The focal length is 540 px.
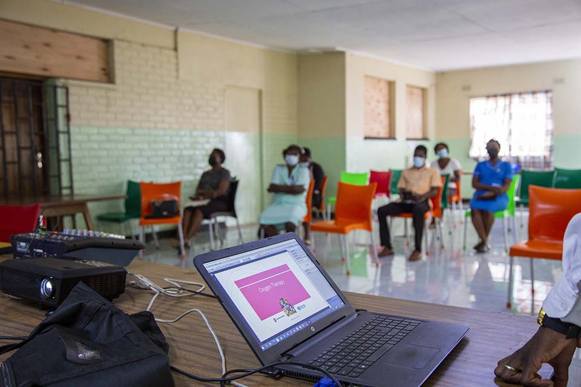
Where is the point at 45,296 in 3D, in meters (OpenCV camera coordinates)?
(-0.64, 0.27, 1.40)

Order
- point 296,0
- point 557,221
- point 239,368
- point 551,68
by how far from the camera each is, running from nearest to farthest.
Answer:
point 239,368
point 557,221
point 296,0
point 551,68

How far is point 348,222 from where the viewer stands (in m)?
5.17

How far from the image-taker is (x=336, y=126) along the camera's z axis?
8.93 meters

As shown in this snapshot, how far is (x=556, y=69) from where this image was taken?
1020 cm

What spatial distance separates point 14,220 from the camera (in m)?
2.84

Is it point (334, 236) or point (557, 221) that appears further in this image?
point (334, 236)

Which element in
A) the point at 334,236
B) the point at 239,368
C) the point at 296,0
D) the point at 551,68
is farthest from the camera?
the point at 551,68

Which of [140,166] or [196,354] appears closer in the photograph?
[196,354]

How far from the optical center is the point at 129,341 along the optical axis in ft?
3.16

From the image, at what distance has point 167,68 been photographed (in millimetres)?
7074

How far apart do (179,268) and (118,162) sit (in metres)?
4.97

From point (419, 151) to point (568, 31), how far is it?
3511 mm

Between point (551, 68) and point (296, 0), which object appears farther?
point (551, 68)

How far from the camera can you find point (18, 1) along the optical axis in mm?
5449

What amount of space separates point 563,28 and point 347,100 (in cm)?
325

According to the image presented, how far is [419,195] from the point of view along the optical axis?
582 centimetres

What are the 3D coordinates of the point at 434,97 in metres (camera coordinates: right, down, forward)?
(3.08, -2.06, 11.59)

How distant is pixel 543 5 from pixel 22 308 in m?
6.46

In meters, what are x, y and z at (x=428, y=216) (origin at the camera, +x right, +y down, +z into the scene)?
(1.48, 0.24, 5.82)

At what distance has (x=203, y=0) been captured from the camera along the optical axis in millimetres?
5785

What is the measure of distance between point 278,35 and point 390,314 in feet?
22.3

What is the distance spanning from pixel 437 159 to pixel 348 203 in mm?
2696
